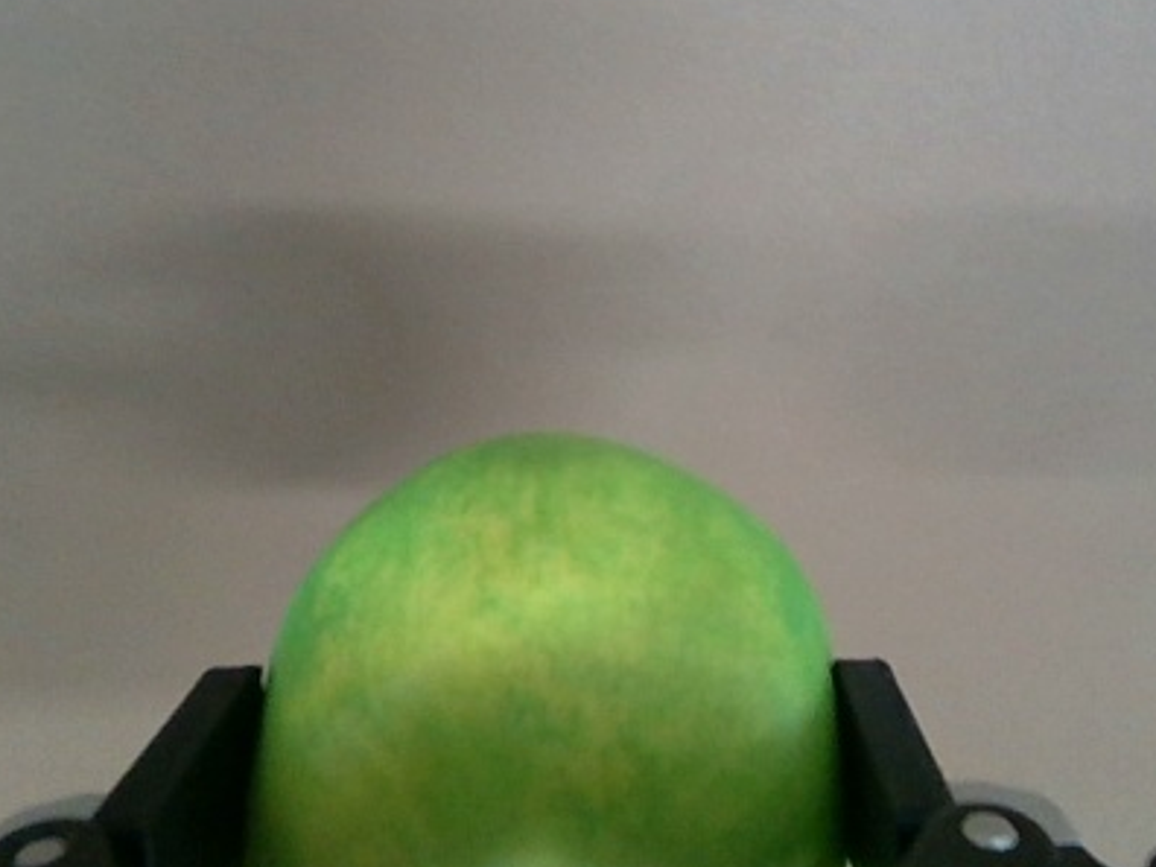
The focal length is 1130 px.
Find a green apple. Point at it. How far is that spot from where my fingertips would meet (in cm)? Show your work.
Where the fingertips would meet: pixel (547, 696), depth: about 16.4 cm
Green apple: pixel (547, 740), depth: about 12.3 cm
Ahead = object depth - fingertip depth = 12.3 - 16.4 = -4.1 cm
Right of the fingertips: about 0.3 cm
Down from the fingertips: about -1.0 cm
Straight-line distance = sqrt(ahead^2 + right^2 + down^2) = sqrt((-4.1)^2 + 0.3^2 + (-1.0)^2) = 4.2 cm
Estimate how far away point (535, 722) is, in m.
0.124
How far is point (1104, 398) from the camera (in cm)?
32.2
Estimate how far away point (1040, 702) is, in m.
0.374
